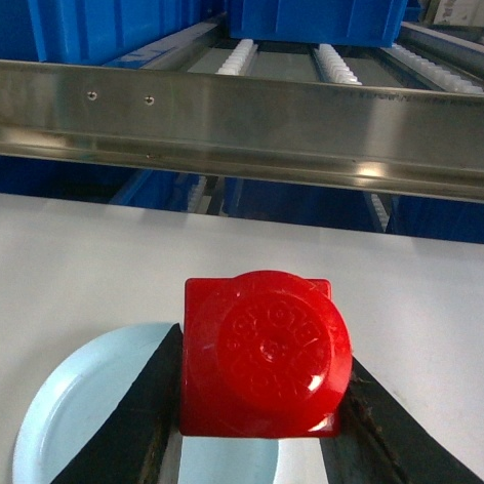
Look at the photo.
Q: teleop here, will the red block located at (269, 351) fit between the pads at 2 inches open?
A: yep
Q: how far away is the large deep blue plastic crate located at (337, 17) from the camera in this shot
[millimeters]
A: 769 millimeters or so.
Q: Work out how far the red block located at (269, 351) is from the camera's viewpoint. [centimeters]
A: Its depth is about 6.9 centimeters.
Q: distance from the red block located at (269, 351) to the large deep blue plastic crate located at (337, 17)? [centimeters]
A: Roughly 86.5 centimeters.
